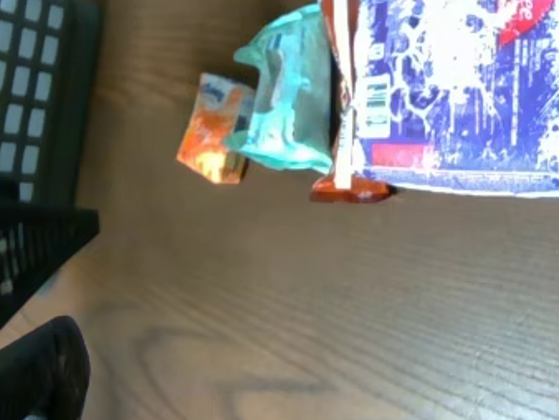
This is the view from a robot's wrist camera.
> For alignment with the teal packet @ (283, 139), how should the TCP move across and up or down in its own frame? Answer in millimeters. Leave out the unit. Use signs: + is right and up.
[-36, -61]
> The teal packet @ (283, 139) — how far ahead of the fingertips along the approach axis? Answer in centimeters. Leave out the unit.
24.0
